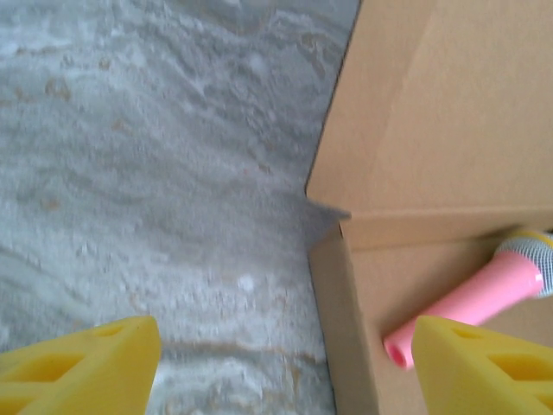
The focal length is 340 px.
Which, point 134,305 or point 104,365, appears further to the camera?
point 134,305

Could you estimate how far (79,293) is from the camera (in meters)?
0.179

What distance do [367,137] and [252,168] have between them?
0.101 metres

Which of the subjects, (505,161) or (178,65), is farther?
(178,65)

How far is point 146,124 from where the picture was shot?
8.71 inches

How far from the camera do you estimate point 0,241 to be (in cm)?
17.3

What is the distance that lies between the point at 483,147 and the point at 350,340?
140mm

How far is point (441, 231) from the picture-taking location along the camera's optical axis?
25.8 cm

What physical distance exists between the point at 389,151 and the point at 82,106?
0.611 feet

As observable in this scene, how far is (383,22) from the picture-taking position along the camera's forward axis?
0.429ft

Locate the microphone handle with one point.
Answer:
(471,303)

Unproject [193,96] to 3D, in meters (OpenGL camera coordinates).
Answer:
(-0.062, 0.079, -0.241)

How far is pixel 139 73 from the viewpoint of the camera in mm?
231

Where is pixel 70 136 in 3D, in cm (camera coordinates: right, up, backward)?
(-12.6, 4.3, -20.1)

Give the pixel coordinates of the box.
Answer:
(341, 328)

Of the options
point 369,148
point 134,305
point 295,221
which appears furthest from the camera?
point 295,221

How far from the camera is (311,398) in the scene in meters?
0.207

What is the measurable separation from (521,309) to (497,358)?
29.1 cm

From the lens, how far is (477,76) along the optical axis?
0.171 m
